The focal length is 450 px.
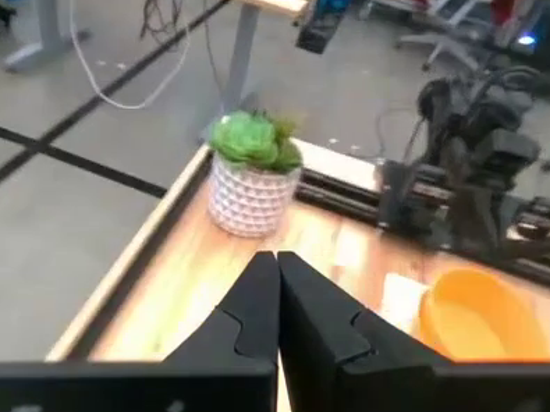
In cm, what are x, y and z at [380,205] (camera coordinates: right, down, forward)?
(18.4, -0.2, 81.4)

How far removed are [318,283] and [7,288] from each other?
1.719 m

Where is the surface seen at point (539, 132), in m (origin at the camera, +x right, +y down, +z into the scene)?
(1.924, -0.537, 3.432)

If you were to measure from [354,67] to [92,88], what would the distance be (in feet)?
6.479

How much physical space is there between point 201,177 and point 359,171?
320 millimetres

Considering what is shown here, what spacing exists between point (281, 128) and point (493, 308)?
1.164ft

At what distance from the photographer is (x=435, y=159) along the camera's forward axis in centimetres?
68.7

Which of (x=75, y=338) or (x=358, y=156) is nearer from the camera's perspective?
(x=75, y=338)

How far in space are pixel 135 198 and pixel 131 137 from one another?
0.477 meters

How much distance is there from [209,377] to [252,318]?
37 millimetres

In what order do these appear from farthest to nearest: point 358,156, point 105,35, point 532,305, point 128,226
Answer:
point 105,35, point 358,156, point 128,226, point 532,305

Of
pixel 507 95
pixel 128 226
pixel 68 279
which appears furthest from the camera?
pixel 128 226

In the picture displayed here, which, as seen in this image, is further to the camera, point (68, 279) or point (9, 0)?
point (9, 0)

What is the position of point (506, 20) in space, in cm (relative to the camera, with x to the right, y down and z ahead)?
(200.9, -162.7, 405.6)

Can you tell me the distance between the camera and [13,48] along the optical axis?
270.9 cm

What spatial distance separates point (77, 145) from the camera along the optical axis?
7.054ft

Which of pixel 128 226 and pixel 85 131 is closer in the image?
pixel 128 226

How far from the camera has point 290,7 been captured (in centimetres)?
184.3

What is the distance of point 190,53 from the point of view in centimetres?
313.6

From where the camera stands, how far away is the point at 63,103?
2384 mm

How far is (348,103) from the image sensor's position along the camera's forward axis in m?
3.064

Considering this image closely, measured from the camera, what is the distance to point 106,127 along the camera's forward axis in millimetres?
2307

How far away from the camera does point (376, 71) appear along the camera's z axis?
11.694ft
